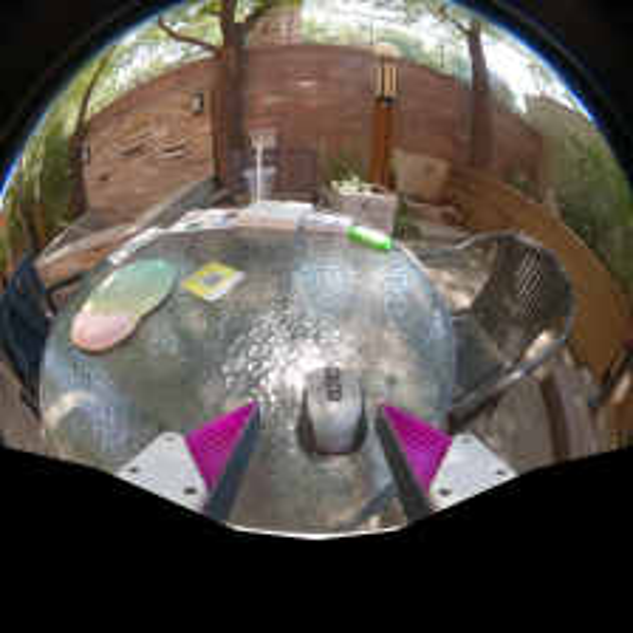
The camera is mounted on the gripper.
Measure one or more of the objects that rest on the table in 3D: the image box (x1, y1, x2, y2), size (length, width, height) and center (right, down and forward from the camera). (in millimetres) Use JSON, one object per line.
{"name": "gray computer mouse", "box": [297, 367, 367, 455], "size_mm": [76, 60, 34], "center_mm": [12, 87, 210]}

